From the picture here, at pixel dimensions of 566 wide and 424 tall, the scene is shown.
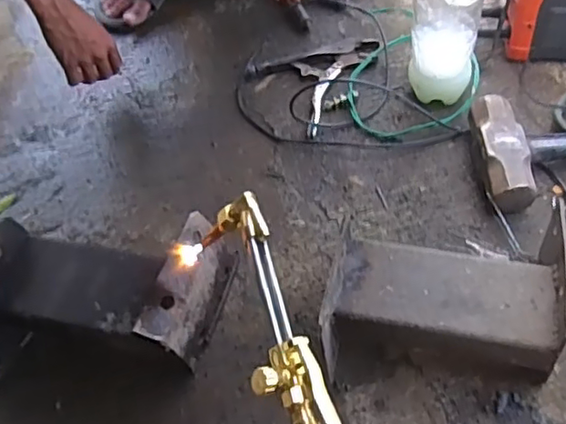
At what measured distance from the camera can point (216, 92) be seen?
971 millimetres

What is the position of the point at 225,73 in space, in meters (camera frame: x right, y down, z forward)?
(-0.088, -0.227, 0.991)

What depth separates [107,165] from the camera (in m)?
0.934

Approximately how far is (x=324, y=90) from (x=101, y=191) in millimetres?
350

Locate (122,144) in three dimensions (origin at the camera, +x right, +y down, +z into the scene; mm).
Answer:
(-234, -105, 950)

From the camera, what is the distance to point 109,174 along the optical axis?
3.034 ft

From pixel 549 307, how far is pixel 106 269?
0.487 meters

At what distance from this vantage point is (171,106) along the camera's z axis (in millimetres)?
975

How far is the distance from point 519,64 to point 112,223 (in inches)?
25.35

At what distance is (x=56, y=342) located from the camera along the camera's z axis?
2.612ft

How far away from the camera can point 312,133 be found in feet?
2.919

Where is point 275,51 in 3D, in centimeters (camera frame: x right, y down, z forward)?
(-0.9, -26.7, 99.5)

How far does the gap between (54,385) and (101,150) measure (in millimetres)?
346

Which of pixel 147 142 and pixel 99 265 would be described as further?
pixel 147 142

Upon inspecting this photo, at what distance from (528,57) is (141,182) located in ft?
2.001

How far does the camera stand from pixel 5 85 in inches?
41.62

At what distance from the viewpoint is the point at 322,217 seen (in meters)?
0.817

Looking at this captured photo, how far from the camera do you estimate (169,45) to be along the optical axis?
1.051 m

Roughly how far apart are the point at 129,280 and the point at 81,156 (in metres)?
0.311
